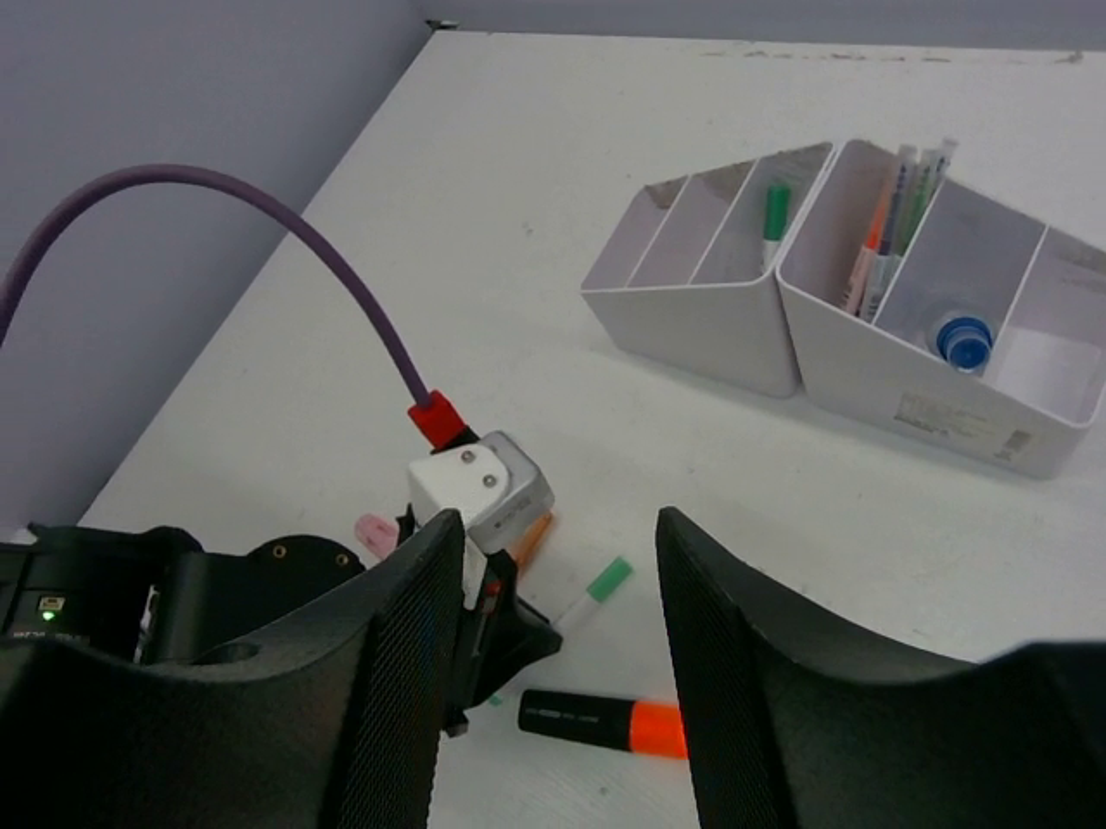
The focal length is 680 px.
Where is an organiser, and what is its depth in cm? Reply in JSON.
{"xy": [980, 258], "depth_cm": 34.0}
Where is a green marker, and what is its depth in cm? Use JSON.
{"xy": [778, 202], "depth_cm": 39.3}
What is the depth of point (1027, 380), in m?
0.39
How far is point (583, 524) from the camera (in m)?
0.46
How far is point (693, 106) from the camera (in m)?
0.59
